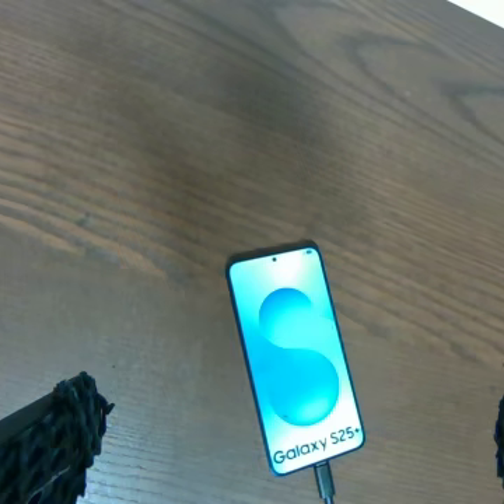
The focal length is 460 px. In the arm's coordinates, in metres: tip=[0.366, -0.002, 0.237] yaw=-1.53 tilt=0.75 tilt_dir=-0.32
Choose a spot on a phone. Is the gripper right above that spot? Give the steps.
Phone: pixel (294, 356)
Where the gripper would land: (189, 375)
Offset right in the picture ≈ 0.075 m
Offset up in the picture ≈ 0.014 m
Picture right, in the arm's axes = (cos(yaw), sin(yaw)) = (cos(-1.53), sin(-1.53)) = (0.041, -0.999)
Picture up, in the arm's axes = (-sin(yaw), cos(yaw)) = (0.999, 0.041)
Move = offset right · picture right + offset up · picture up = 0.075 · (0.041, -0.999) + 0.014 · (0.999, 0.041) = (0.017, -0.074) m
Goal = tip + move = (0.366, -0.002) + (0.017, -0.074) = (0.383, -0.076) m
Length of the move = √(0.017² + (-0.074)²) = 0.076 m
Lined up (within 0.02 m)? 0.076 ≥ 0.02, so no
